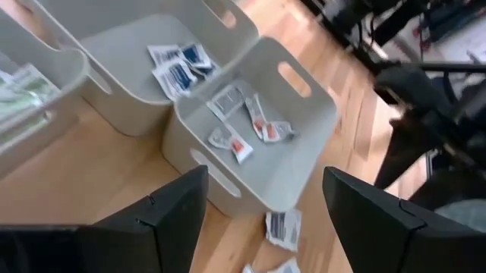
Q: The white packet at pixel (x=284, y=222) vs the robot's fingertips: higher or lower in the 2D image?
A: The white packet at pixel (x=284, y=222) is lower in the 2D image.
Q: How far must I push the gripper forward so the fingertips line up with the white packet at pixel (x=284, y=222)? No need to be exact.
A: 15 cm from the fingertips.
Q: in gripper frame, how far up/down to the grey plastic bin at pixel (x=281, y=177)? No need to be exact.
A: Move the gripper 9 cm down.
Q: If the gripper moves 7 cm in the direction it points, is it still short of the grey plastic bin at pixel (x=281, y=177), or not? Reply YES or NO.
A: YES
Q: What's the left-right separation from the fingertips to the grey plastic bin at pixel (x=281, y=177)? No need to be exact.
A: 3 cm to the right, approximately.
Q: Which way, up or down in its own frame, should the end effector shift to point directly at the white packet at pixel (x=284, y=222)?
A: The gripper should go down.
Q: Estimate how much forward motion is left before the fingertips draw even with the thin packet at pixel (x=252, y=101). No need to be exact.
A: Approximately 24 cm.
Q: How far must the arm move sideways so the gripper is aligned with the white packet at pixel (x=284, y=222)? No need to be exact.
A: From here, 4 cm to the right.
